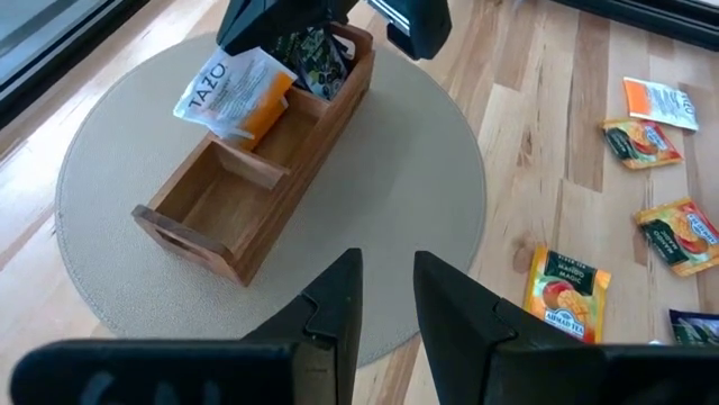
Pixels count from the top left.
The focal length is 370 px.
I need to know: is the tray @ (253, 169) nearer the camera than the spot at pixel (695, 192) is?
Yes
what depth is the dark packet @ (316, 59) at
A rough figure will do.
32 cm
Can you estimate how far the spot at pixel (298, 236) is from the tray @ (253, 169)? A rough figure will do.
7 cm
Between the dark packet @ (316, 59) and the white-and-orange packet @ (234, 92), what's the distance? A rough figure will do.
9 cm
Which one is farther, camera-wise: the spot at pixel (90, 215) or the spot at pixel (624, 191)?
The spot at pixel (624, 191)
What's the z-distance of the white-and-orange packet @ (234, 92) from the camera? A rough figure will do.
26 cm
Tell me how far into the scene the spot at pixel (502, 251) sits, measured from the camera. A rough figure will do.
32 cm
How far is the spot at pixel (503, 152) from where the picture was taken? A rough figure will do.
37 cm
